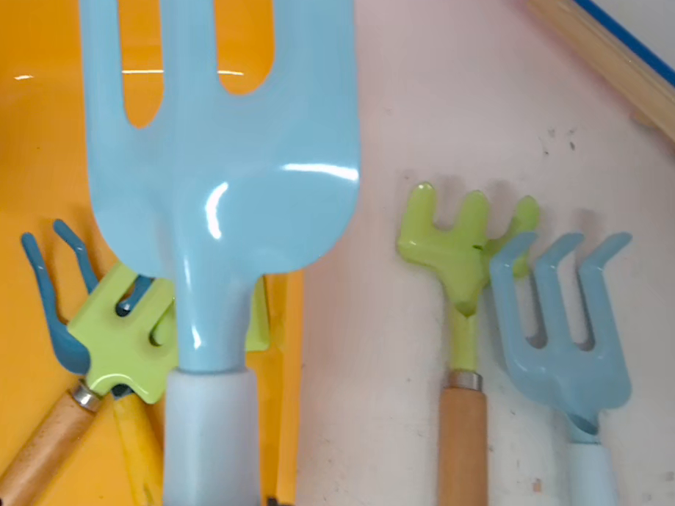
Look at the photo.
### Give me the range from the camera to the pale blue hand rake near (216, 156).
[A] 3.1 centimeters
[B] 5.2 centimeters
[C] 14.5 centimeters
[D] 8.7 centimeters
[D] 8.7 centimeters

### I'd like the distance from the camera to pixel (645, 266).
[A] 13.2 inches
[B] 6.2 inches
[A] 13.2 inches

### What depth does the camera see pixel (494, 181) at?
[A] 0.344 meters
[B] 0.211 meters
[A] 0.344 meters

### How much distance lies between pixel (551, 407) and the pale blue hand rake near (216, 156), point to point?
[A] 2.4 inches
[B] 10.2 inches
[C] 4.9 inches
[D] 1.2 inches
[B] 10.2 inches

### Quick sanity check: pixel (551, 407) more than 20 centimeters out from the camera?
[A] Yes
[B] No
[A] Yes

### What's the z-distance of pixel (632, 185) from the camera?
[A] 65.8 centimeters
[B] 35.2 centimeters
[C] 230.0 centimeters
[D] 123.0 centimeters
[B] 35.2 centimeters

